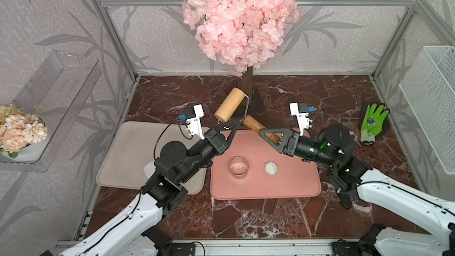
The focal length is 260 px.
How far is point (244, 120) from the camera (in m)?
0.69
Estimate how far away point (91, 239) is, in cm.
45.9
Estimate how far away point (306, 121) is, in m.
0.67
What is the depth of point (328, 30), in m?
1.09
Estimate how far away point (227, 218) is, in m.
0.83
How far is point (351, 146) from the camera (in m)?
0.56
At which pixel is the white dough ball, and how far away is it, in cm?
(270, 168), 89.9 cm
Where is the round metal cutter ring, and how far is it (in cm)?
(238, 166), 92.7 cm
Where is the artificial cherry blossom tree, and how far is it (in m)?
(240, 12), 0.644 m
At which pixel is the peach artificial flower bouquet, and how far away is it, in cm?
(8, 130), 50.5 cm
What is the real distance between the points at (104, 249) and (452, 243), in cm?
58.8
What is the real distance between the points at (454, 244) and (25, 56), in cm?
100.6
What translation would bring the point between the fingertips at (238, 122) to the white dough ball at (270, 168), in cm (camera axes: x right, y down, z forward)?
11.0, 18.2, 20.9
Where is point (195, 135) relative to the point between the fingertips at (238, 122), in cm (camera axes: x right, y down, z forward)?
-10.8, 2.8, -3.7
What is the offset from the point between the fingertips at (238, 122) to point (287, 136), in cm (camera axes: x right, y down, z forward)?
12.3, 2.8, -5.3
